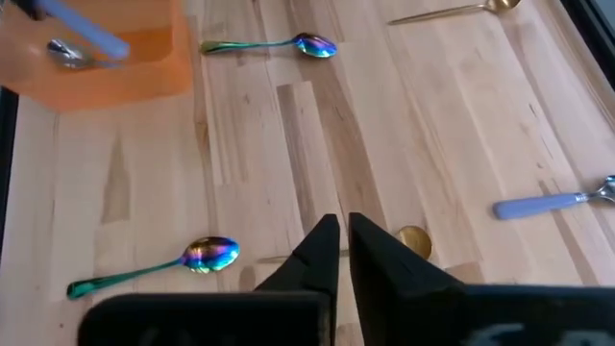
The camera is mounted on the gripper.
Of pixel (x=127, y=137) and the gold spoon at pixel (x=414, y=239), which lies nearer to the camera?
a. the gold spoon at pixel (x=414, y=239)
b. pixel (x=127, y=137)
a

how far away is the gold spoon at pixel (x=414, y=239) from pixel (x=374, y=45)
a. 16 inches
b. 10 inches
b

Depth of pixel (x=183, y=24) from the viewer?
a. 23 inches
b. 36 inches
c. 15 inches
d. 10 inches
c

depth from camera for pixel (x=347, y=143)
a. 26 inches
b. 14 inches
b

How much distance lies between pixel (x=407, y=170) and pixel (x=322, y=231), point to point?
a. 4 inches
b. 8 inches
c. 5 inches
d. 11 inches
d

